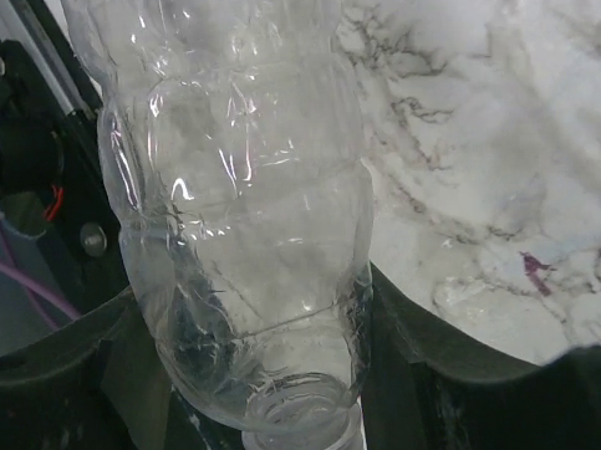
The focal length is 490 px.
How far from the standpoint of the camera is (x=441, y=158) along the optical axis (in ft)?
0.942

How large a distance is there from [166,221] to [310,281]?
3.6 cm

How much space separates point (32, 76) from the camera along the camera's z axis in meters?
0.406

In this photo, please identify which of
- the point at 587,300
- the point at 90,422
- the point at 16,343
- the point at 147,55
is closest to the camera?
the point at 90,422

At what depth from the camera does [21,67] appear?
408 millimetres

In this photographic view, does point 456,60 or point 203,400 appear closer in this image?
point 203,400

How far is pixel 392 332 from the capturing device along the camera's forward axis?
92 mm

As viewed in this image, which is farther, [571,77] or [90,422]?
[571,77]

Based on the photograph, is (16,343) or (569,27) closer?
(569,27)

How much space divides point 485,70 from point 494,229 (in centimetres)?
9.0

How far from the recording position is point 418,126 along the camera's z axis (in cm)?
28.8

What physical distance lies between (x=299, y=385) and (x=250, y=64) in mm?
76

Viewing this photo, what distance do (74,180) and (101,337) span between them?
1.206 ft

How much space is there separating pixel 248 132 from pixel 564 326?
250 mm

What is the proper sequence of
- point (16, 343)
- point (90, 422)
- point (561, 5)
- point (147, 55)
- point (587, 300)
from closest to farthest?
point (90, 422), point (147, 55), point (561, 5), point (587, 300), point (16, 343)

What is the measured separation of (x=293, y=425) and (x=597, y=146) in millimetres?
224

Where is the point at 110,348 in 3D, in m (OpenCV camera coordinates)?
(-0.032, 0.021, 0.082)

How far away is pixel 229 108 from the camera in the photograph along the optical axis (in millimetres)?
104

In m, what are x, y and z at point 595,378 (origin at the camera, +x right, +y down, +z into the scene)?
(0.020, 0.010, 0.033)

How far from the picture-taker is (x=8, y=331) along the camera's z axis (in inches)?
19.63

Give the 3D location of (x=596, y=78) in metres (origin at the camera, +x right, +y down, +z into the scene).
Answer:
(0.151, -0.075, 0.246)

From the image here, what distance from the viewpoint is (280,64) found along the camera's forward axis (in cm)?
11.0

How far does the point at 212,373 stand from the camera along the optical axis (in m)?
0.114
